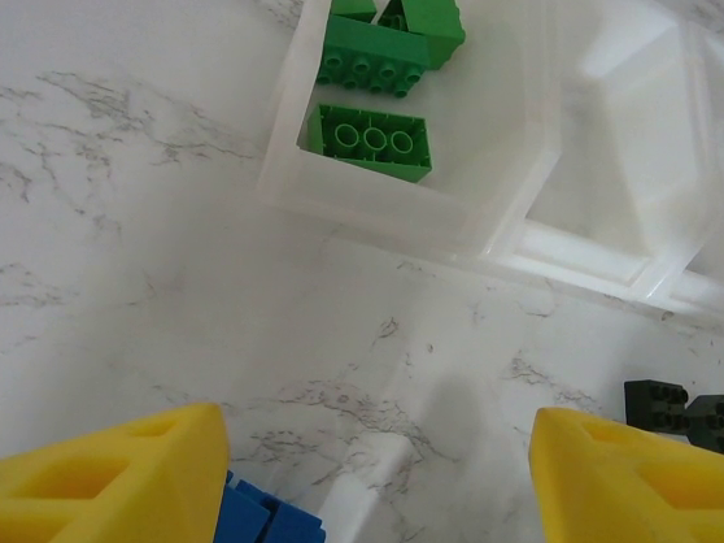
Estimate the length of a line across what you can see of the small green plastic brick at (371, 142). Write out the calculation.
Physical span ≈ 6.6 cm
Endpoints: (308, 132), (429, 152)
Span in the image = sqrt((429 - 308)^2 + (152 - 132)^2) = 123 px
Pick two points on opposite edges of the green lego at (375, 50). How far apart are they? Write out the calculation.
Physical span ≈ 3.3 cm
Endpoints: (368, 90), (380, 28)
Span in the image = sqrt((380 - 368)^2 + (90 - 28)^2) = 63 px
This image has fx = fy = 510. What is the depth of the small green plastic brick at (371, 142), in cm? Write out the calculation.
Depth = focal length * physical span / span in the image = 510 * 6.6 / 123 = 27.4 cm
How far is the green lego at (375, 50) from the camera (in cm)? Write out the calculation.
Depth = focal length * physical span / span in the image = 510 * 3.3 / 63 = 26.7 cm
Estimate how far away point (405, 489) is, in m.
0.252
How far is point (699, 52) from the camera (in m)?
0.321
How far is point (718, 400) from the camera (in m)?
0.337
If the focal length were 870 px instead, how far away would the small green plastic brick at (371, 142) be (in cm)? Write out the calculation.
Depth = focal length * physical span / span in the image = 870 * 6.6 / 123 = 46.7 cm
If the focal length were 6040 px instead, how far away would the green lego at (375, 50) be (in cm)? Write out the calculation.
Depth = focal length * physical span / span in the image = 6040 * 3.3 / 63 = 316.4 cm
